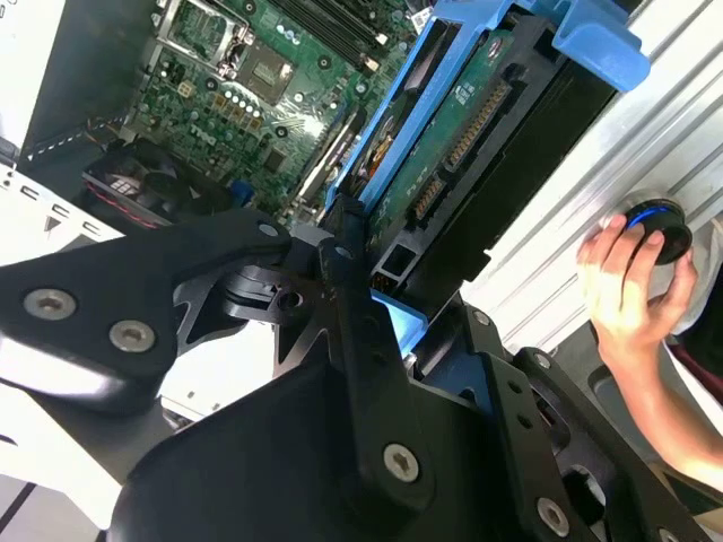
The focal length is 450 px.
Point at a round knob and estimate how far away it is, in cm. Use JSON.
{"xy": [661, 226], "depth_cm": 41.7}
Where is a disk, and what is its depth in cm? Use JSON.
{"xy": [453, 134], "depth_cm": 11.0}
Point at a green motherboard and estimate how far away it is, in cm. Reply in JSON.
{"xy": [243, 85], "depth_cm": 40.2}
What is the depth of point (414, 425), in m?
0.07
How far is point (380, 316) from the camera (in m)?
0.09
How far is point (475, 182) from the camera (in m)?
0.11
